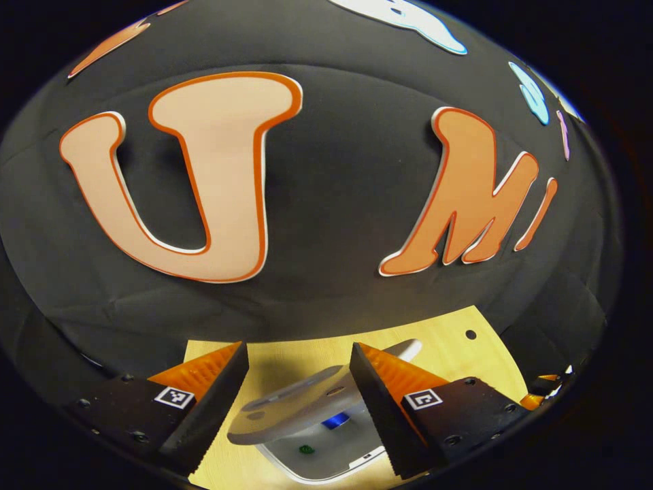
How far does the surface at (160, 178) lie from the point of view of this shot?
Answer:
approx. 0.172 meters
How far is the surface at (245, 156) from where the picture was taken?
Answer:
approx. 0.174 meters
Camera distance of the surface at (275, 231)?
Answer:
approx. 0.249 meters
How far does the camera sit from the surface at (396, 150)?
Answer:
approx. 0.215 meters
